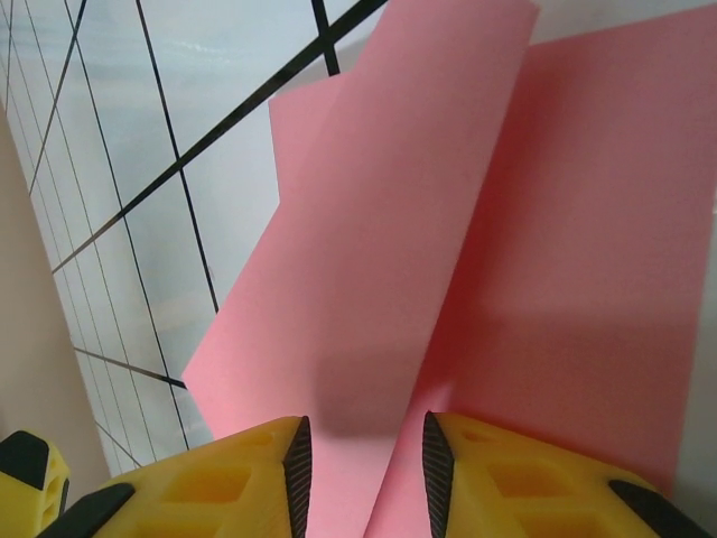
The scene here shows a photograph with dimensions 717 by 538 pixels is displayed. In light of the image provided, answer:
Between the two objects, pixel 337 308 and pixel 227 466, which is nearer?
pixel 227 466

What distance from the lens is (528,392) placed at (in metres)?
0.079

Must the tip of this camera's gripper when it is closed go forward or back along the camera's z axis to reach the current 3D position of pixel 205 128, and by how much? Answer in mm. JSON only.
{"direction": "forward", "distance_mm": 56}

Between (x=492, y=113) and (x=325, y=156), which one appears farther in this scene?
(x=325, y=156)

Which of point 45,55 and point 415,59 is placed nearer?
point 415,59

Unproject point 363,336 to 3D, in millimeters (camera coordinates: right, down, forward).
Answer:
(1, 14, 100)

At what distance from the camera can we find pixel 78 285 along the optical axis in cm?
42.3

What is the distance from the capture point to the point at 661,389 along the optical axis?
63 millimetres

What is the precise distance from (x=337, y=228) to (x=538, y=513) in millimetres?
65

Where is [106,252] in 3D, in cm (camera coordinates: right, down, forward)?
(-17.3, -1.4, 30.2)

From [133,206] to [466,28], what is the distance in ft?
0.692

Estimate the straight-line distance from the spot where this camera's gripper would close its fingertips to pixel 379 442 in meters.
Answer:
0.014

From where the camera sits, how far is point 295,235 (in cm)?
11.0

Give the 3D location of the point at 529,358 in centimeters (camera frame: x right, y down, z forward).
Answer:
(3.0, 1.5, 7.7)

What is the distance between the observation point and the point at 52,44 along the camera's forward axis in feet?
0.927

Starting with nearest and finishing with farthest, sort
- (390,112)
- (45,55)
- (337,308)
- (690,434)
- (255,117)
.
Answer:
(690,434) → (390,112) → (337,308) → (255,117) → (45,55)

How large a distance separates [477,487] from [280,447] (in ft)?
0.107

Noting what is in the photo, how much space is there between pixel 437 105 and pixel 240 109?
0.075 m

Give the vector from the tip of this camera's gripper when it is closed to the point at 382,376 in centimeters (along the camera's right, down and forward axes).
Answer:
(0.3, -1.2, 0.6)

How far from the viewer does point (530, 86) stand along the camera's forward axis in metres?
0.066

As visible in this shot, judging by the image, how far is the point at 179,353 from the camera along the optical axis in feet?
0.753

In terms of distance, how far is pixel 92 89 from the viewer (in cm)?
23.9

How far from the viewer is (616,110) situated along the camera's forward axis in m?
0.059

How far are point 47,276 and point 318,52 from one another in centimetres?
62.9

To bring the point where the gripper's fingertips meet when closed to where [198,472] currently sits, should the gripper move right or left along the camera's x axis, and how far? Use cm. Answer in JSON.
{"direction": "left", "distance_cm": 2.8}

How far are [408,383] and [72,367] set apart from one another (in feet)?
2.092

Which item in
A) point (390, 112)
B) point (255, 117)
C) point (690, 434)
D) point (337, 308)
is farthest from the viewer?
point (255, 117)
